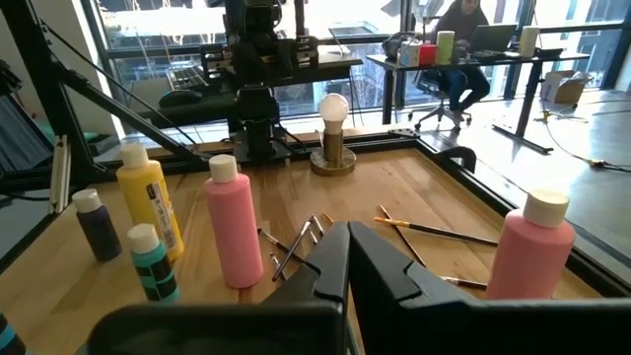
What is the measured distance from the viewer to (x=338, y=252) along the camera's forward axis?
0.258 ft

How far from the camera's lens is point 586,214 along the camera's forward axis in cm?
192.0

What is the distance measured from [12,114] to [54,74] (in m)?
2.853

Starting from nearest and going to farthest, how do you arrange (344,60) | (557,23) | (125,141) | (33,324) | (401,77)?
(33,324) → (344,60) → (125,141) → (401,77) → (557,23)

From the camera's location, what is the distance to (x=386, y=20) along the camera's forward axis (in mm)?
3503

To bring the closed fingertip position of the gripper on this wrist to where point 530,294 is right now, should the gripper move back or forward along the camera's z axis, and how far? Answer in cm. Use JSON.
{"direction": "forward", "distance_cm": 15.3}

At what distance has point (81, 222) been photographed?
1.362ft

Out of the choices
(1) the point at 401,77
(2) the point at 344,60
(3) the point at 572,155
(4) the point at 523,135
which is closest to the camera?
(2) the point at 344,60

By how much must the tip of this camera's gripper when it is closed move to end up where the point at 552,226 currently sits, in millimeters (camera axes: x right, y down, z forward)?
(167, 19, 135)

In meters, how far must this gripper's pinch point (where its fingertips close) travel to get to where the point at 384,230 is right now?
0.387

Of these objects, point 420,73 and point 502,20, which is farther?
point 502,20

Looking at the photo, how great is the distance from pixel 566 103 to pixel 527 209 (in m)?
4.411

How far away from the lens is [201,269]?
42.1 cm

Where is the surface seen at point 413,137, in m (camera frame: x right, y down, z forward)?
(0.223, -0.097, 0.779)

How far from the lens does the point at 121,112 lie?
61.1 centimetres

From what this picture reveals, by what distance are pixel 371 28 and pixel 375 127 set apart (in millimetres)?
3070

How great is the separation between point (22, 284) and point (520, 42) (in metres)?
3.032

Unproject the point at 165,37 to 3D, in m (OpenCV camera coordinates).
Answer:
(-1.607, -1.427, 3.244)

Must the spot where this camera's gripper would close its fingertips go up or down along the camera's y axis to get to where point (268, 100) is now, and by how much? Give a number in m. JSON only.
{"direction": "up", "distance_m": 0.176}

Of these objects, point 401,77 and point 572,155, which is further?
point 401,77

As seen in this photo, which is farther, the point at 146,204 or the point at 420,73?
the point at 420,73

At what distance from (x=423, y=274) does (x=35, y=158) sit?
362.6 cm

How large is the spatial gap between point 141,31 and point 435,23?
2.816m

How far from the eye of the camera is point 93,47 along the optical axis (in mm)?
3041

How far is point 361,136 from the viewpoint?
793mm

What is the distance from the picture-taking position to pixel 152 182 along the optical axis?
1.261ft

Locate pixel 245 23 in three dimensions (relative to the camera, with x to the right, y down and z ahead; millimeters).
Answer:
(-114, -228, 470)
